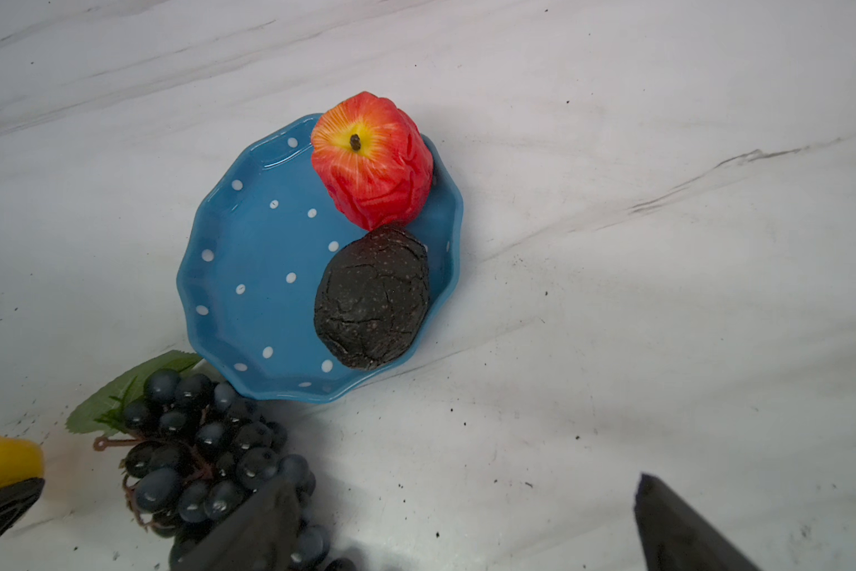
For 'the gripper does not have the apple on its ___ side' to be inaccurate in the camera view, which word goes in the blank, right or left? left
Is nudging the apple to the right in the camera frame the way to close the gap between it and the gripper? yes
